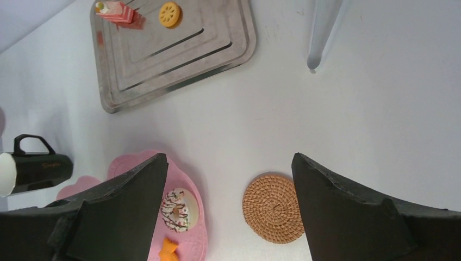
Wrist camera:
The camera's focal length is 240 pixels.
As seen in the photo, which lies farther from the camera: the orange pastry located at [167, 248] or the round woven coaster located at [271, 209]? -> My answer is the orange pastry.
